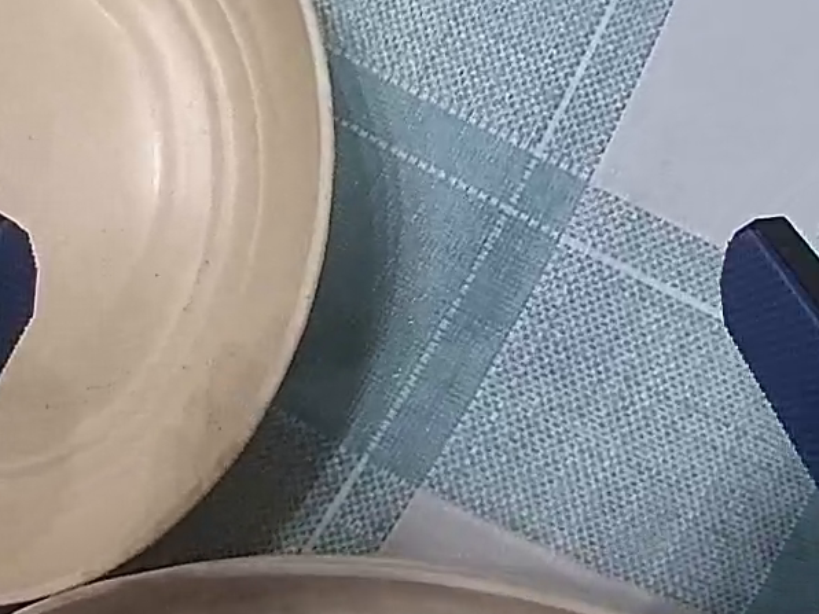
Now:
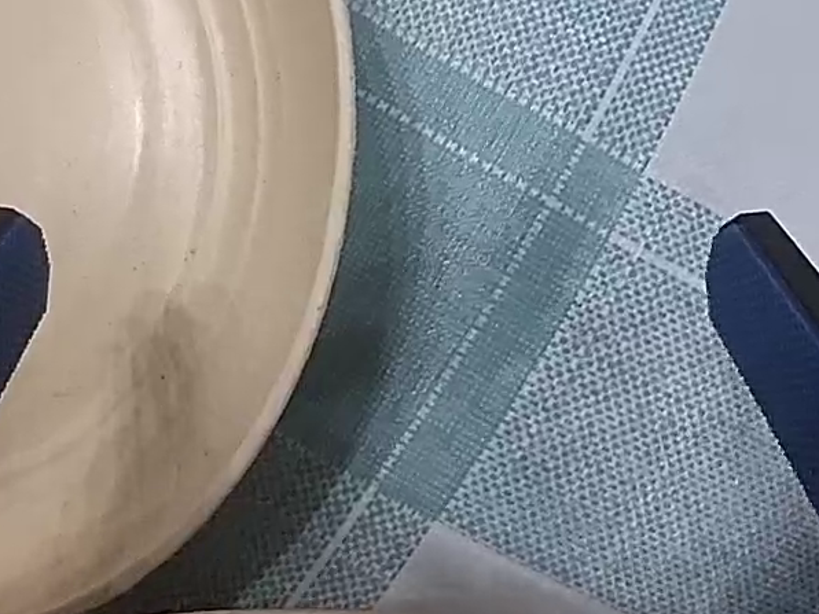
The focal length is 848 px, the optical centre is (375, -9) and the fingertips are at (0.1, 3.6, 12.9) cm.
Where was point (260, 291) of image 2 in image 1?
[258, 293]
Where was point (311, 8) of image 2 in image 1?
[296, 52]
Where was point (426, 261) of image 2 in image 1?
[403, 263]
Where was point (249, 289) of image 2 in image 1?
[250, 292]
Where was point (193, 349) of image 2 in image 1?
[202, 346]
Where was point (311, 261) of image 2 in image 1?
[299, 266]
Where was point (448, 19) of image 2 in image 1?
[417, 58]
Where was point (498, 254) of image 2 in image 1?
[464, 255]
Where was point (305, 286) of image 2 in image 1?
[294, 287]
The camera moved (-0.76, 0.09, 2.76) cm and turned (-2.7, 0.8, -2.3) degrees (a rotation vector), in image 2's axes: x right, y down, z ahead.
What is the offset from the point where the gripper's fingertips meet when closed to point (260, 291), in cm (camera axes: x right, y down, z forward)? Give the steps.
In image 1: (258, 293)
Lens distortion: noticeable, but triangulation still works here
Corrected for the turn = (258, 293) rotated by (2.7, -0.8, 2.3) degrees = (237, 244)
Disparity in y = 244 - 291 = -47 px
Pixels from centre = 244 - (-9) = 253 px
Depth = (focal length · move down - pixels from centre · move ahead) / disparity = (848 · 0.09 - 253 · 2.76) / (-47) = (76.32 - 698.28) / (-47) = -621.96 / (-47) = 13.2 cm
Right of the camera ≈ -1.9 cm
Down from the camera ≈ 4.9 cm
Offset = (right, down, depth) - fingertips = (-1.9, 4.9, 13.2) - (0.1, 3.6, 12.9) = (-2.0, 1.3, 0.3) cm
Would closing now pinch that exact spot? maybe
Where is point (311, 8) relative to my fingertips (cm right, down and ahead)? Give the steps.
In image 1: (296, 52)
Lens distortion: small
Corrected for the turn = (296, 52) rotated by (2.7, -0.8, 2.3) degrees = (283, 9)
Disparity in x = 283 - 311 = -28 px
Pixels from centre = 283 - 375 = -92 px
Depth = (focal length · move right - pixels from centre · move ahead) / disparity = (848 · (-0.76) - (-92) · 2.76) / (-28) = (-644.48 - (-253.92)) / (-28) = -390.56 / (-28) = 13.9 cm
Right of the camera = (x - centre x) · depth / focal length = (311 - 375) · 13.9 / 848 = -1.0 cm
Down from the camera = (y - centre y) · depth / focal length = (8 - (-9)) · 13.9 / 848 = 0.3 cm
Offset = (right, down, depth) - fingertips = (-1.0, 0.3, 13.9) - (0.1, 3.6, 12.9) = (-1.1, -3.3, 1.0) cm
Would closing now pinch that exact spot? no
